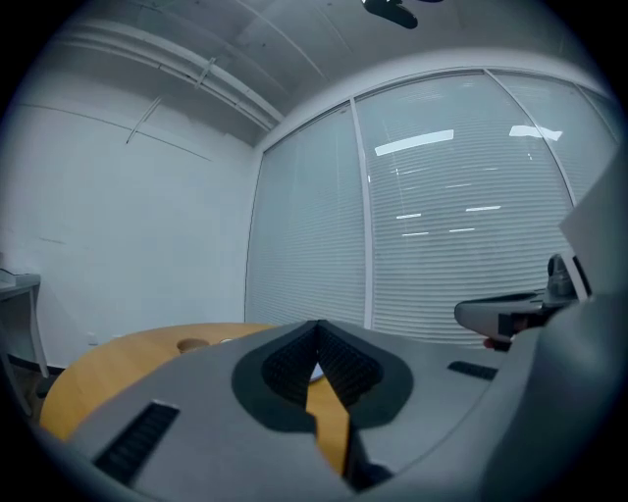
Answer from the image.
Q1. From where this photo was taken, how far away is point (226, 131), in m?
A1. Its depth is about 1.337 m.

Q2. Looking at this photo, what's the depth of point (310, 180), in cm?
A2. Looks like 97.2 cm.

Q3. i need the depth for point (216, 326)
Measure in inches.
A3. That's 25.6 in.

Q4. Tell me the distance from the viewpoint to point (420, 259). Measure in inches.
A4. Around 21.2 in.

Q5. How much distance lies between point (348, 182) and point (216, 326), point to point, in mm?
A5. Estimated: 1079 mm.

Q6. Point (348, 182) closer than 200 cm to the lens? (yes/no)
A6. yes

